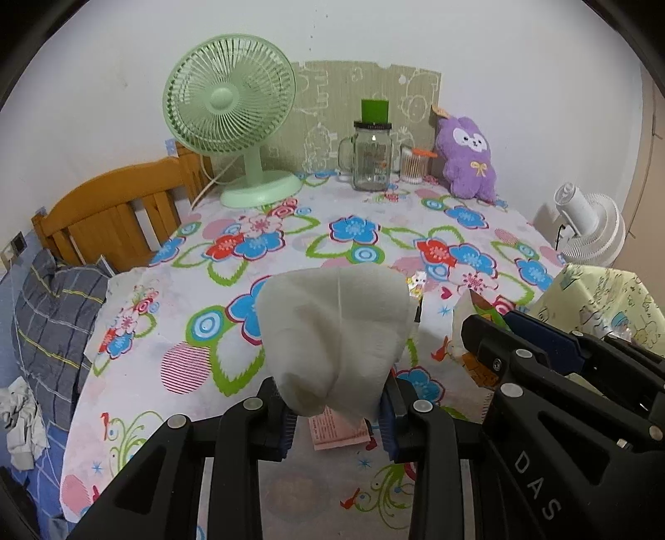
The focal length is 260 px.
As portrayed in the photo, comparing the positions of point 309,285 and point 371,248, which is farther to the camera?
point 371,248

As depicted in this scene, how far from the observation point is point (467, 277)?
0.29 meters

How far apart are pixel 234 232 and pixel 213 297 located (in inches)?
5.70

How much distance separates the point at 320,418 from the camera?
16.6 cm

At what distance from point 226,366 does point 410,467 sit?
0.17 metres

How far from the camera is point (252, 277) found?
29.2 centimetres

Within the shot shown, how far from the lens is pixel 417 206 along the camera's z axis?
43.1 cm

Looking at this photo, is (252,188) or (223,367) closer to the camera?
(223,367)

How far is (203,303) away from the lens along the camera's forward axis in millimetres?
260

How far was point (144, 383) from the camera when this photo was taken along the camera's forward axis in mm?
183

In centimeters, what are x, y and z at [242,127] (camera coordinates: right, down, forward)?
(-14.0, -24.8, 31.3)

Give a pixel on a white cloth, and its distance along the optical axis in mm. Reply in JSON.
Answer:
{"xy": [332, 333], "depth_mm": 91}

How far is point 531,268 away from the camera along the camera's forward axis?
0.987 ft

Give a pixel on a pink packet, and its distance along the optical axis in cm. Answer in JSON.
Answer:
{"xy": [338, 434], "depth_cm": 15.8}

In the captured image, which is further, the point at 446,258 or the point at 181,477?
the point at 446,258

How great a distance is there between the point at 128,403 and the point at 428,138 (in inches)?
28.87

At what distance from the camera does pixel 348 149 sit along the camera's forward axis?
0.54 m

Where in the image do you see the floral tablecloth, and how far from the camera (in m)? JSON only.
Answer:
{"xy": [291, 249], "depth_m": 0.333}

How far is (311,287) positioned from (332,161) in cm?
55.5

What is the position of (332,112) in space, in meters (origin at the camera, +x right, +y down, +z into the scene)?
(-0.006, -0.403, 0.479)
